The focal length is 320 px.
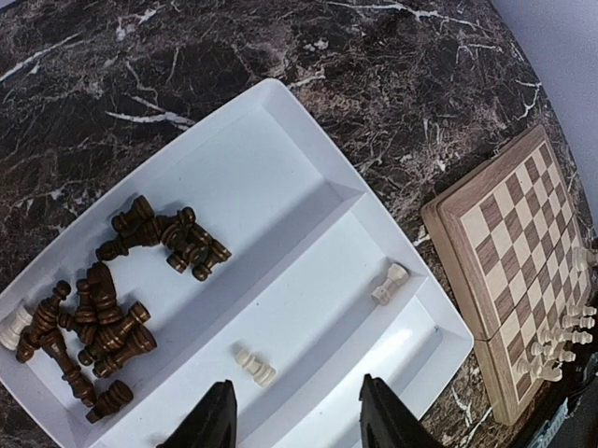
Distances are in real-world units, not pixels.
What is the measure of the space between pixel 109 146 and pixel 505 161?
0.375m

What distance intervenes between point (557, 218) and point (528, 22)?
412 mm

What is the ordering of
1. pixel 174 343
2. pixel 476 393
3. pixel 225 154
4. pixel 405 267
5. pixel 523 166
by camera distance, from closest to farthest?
1. pixel 174 343
2. pixel 225 154
3. pixel 405 267
4. pixel 476 393
5. pixel 523 166

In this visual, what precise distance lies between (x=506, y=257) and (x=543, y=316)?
0.115 metres

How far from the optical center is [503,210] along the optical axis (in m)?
0.280

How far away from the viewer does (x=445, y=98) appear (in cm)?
30.8

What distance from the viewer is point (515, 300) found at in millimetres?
272

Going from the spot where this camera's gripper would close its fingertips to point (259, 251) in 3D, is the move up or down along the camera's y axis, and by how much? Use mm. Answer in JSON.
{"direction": "up", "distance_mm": 36}

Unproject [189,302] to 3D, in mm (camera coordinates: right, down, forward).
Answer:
(-67, 51, 199)

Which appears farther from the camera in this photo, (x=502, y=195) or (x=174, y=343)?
(x=502, y=195)

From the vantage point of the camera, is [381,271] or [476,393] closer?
[381,271]

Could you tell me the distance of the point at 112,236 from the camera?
186 millimetres

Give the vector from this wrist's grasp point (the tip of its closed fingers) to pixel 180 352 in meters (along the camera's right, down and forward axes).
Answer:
(-0.075, 0.030, 0.100)

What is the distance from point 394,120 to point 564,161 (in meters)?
0.400

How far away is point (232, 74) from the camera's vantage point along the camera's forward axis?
9.10 inches

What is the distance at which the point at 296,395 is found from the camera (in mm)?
210

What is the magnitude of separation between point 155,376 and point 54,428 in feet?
0.265

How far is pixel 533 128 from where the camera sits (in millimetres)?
334

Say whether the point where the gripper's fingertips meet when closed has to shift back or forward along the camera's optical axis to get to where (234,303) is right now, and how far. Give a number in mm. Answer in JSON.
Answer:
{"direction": "forward", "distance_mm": 116}

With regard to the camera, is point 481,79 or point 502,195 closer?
point 502,195

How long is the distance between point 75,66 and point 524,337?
0.500 metres

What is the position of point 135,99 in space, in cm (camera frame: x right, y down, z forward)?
(-11.4, -9.2, 20.5)

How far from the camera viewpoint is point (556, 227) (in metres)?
0.321

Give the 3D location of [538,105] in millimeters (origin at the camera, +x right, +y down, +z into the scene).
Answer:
(413, -199, 399)

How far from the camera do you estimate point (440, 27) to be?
333 mm

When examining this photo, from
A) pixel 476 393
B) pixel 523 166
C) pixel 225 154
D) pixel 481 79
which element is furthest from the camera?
pixel 481 79

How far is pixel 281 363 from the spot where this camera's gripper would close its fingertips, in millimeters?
128
